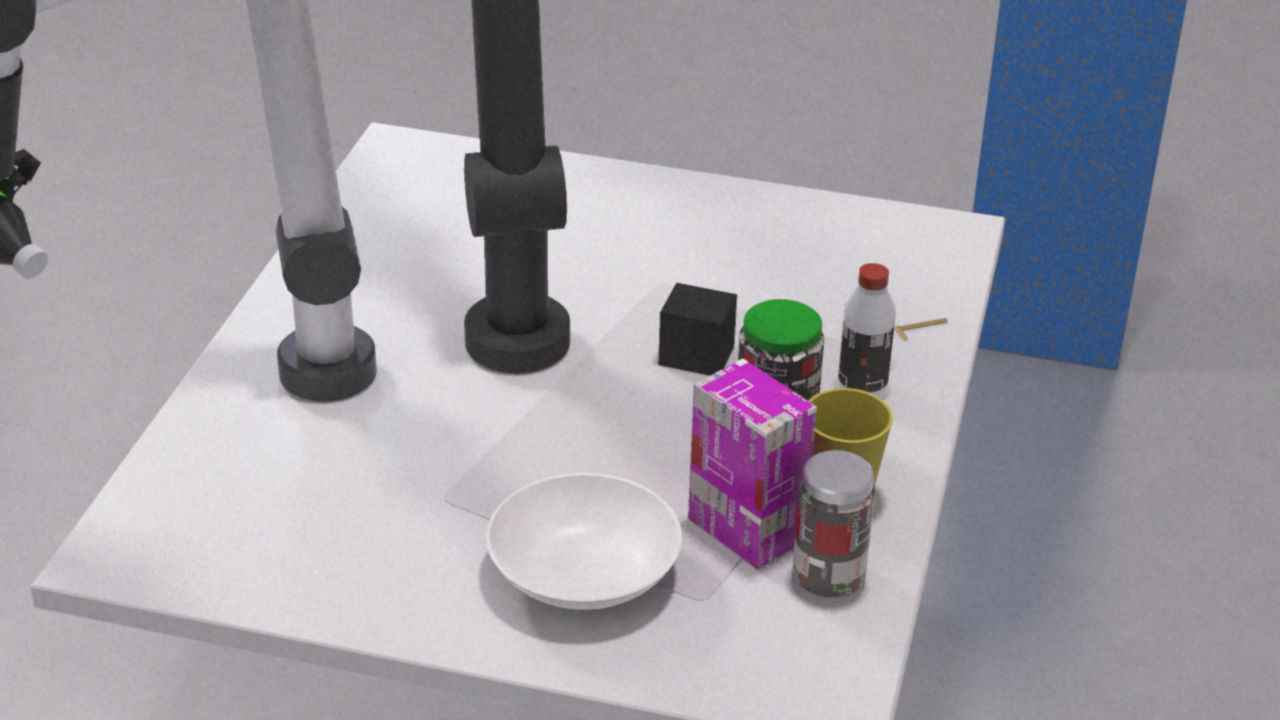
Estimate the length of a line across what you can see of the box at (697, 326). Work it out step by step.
True size ≈ 8.8 cm
Endpoints: (689, 371), (705, 288)
Size in the image = sqrt((705 - 689)^2 + (371 - 288)^2) = 85 px
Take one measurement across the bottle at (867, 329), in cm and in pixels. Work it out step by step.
True size ≈ 5.0 cm
Endpoints: (843, 327), (893, 332)
Size in the image = sqrt((893 - 843)^2 + (332 - 327)^2) = 50 px
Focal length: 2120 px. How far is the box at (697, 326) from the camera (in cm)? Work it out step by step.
Distance from the camera = focal length * true size / size in the image = 2120 * 8.8 / 85 = 219.5 cm
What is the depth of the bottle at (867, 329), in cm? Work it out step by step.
Distance from the camera = focal length * true size / size in the image = 2120 * 5.0 / 50 = 212.0 cm
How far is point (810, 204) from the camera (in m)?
2.471
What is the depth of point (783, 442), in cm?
188.2
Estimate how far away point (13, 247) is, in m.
1.952
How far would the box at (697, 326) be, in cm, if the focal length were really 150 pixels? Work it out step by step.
Distance from the camera = focal length * true size / size in the image = 150 * 8.8 / 85 = 15.5 cm
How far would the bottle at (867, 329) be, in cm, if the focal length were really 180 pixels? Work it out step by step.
Distance from the camera = focal length * true size / size in the image = 180 * 5.0 / 50 = 18.0 cm
